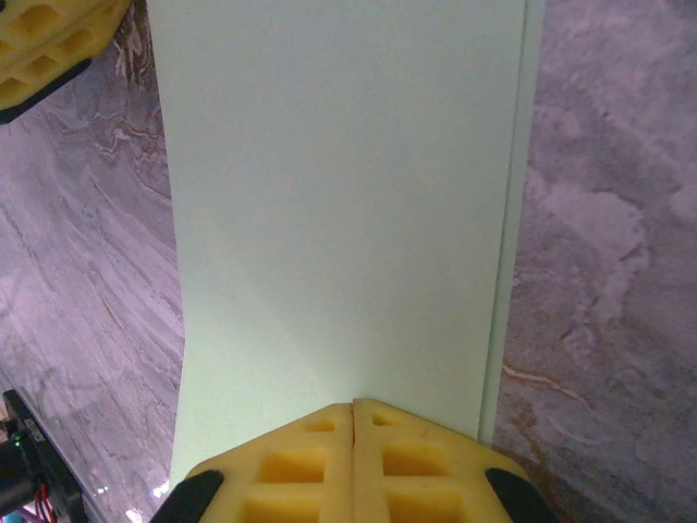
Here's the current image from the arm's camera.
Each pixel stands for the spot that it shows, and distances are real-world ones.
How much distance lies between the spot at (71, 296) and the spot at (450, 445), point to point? About 0.228 m
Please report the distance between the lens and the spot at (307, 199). About 0.089 m
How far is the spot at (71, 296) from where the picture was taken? About 0.226 m
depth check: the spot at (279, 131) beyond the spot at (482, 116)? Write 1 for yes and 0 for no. 1
